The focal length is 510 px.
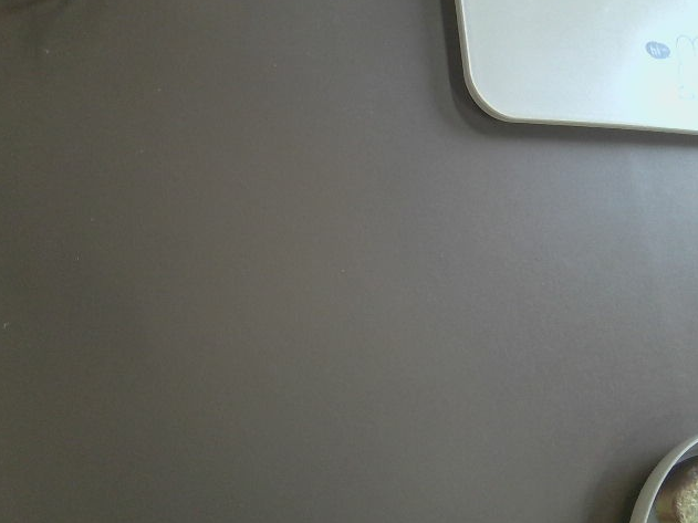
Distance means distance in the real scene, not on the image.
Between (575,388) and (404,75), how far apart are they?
250 millimetres

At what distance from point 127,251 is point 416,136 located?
19.9 cm

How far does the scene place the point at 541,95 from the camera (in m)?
0.39

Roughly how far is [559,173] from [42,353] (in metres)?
0.36

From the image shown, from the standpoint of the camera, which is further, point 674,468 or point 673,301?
point 673,301

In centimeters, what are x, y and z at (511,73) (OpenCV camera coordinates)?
(12.0, -13.9, 38.1)

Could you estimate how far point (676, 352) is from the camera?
0.40m

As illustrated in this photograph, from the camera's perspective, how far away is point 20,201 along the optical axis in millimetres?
270

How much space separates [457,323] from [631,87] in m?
0.25

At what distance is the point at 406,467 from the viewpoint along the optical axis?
31.2cm

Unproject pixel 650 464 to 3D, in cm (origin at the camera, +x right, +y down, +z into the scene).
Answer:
(21.8, 14.7, 37.0)

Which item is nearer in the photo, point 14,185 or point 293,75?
point 14,185

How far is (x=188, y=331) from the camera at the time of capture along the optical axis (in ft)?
0.94

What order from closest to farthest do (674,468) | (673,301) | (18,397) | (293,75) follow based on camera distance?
(18,397) < (293,75) < (674,468) < (673,301)

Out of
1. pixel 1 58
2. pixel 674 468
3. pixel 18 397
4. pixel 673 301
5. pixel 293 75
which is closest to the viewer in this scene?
pixel 18 397

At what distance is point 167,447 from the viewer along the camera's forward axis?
0.27 metres

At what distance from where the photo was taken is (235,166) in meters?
0.31

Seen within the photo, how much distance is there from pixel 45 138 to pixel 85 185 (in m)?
0.03

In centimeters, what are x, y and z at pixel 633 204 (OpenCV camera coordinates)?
(22.5, -4.6, 40.7)

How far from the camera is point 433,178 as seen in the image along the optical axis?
0.35m

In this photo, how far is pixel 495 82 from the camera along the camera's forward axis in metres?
0.37

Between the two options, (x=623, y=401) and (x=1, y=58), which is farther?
(x=623, y=401)

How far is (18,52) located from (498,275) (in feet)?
1.05
